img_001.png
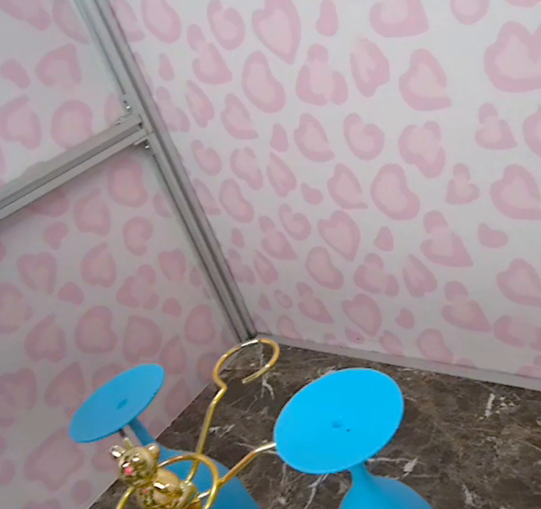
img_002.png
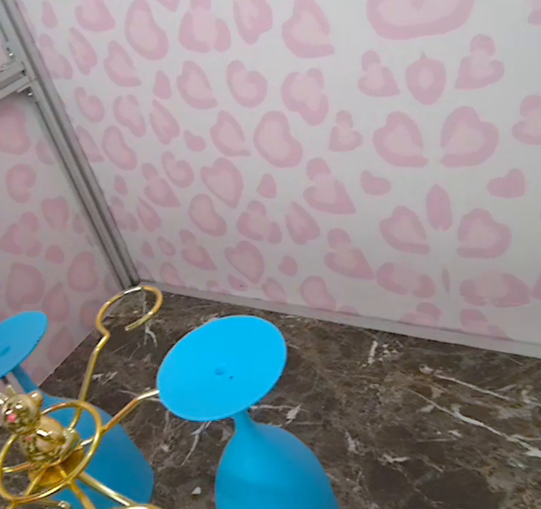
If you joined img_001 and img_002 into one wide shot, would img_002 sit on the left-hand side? no
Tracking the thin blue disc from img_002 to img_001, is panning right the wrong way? no
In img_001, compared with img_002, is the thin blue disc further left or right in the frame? right
